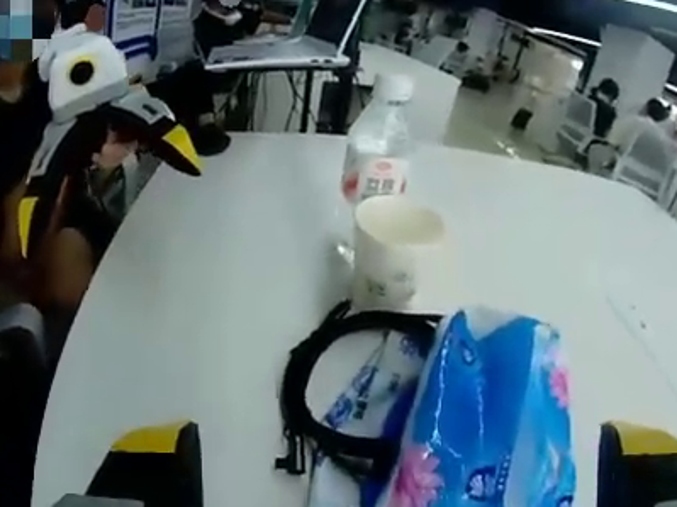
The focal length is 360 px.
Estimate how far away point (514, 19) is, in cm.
397.4
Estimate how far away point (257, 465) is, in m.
0.19
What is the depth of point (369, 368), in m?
0.25
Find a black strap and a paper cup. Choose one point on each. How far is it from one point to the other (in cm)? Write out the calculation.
Black strap: at (362, 456), depth ≈ 19.1 cm
Paper cup: at (399, 233), depth ≈ 26.7 cm
Gap across the image ≈ 14.0 cm
Depth gap = 26.7 - 19.1 = 7.6 cm
Total distance = √(gap across the image² + depth gap²) = √(14.0² + 7.6²) = 15.9 cm
